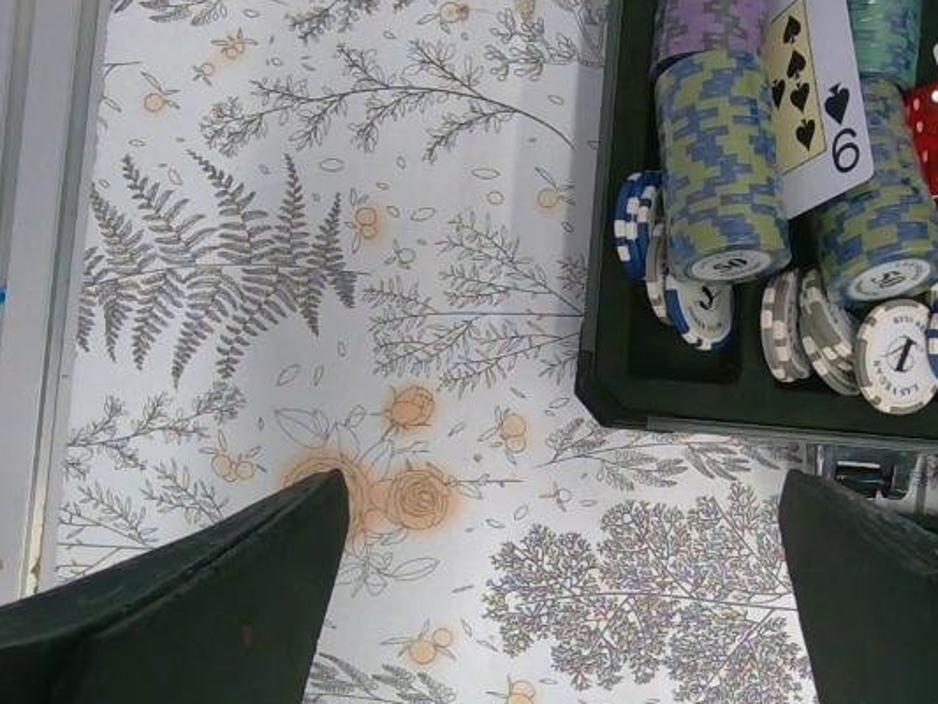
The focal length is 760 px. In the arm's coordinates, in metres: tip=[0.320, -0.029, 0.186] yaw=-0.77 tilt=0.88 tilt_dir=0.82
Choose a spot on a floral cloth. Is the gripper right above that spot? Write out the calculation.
Floral cloth: at (335, 257)
Spot straight below the gripper: (582, 443)
Offset right in the image ≈ -0.106 m
Offset up in the image ≈ 0.079 m
Image right, in the arm's axes = (cos(yaw), sin(yaw)) = (cos(-0.77), sin(-0.77)) = (0.718, -0.696)
Image up, in the arm's axes = (-sin(yaw), cos(yaw)) = (0.696, 0.718)
Move = offset right * image right + offset up * image up = -0.106 * (0.718, -0.696) + 0.079 * (0.696, 0.718) = (-0.021, 0.130) m
Target = tip + move = (0.320, -0.029) + (-0.021, 0.130) = (0.299, 0.101) m
Length of the move = sqrt((-0.021)^2 + 0.130^2) = 0.132 m
Lined up (within 0.02 m)? 0.132 >= 0.02, so no
